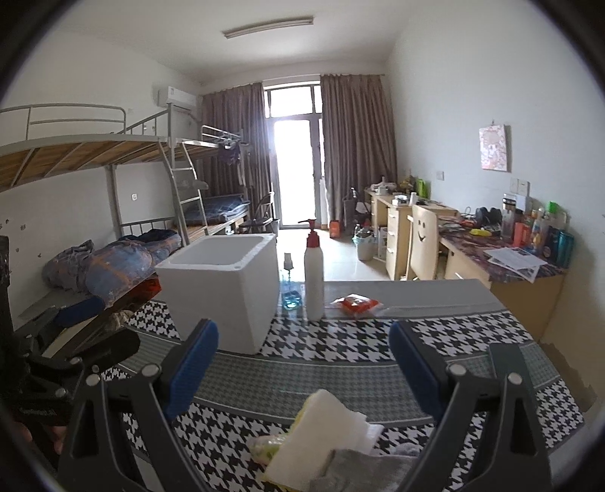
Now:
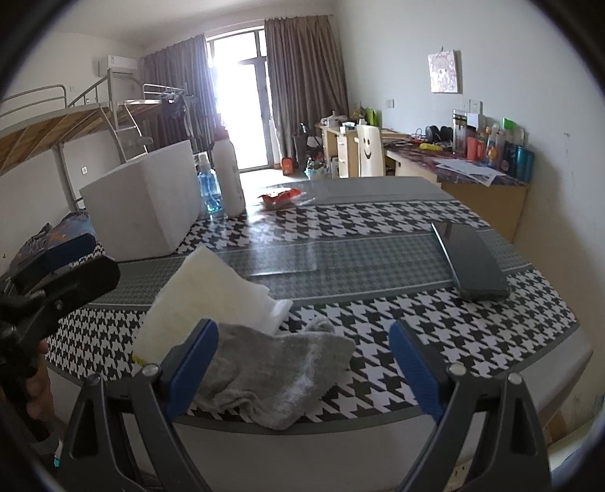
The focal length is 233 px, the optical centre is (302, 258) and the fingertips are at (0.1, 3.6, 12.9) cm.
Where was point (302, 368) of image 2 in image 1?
[394, 478]
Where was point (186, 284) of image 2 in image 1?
[312, 424]
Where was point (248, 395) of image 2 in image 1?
out of view
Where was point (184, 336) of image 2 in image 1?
[312, 465]
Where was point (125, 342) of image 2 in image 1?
[221, 443]
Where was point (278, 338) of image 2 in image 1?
[375, 457]
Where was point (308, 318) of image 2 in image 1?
[394, 439]
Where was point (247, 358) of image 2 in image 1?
[354, 473]
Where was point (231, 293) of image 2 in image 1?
[341, 424]
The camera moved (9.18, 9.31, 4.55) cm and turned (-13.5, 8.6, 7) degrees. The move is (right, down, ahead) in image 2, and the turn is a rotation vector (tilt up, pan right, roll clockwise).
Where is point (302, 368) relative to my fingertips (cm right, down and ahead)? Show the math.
Match in image 1: (394, 478)
Lens distortion: too large to triangulate
Depth by eye ≈ 15.6 cm
Right of the camera ≈ 0.0 cm
Down from the camera ≈ 8.1 cm
Offset = (right, down, depth) − fingertips = (0.0, 8.1, 15.6) − (0.1, 3.6, 12.9) = (-0.1, 4.5, 2.7) cm
Would closing now pinch that exact spot? no
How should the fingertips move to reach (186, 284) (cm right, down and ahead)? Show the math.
Match in image 1: (312, 424)
Lens distortion: too large to triangulate
Depth by eye ≈ 17.7 cm
Right of the camera ≈ -9.7 cm
Down from the camera ≈ 2.2 cm
Offset = (right, down, depth) − fingertips = (-9.7, 2.2, 17.7) − (0.1, 3.6, 12.9) = (-9.8, -1.4, 4.8) cm
Would closing now pinch that exact spot? no
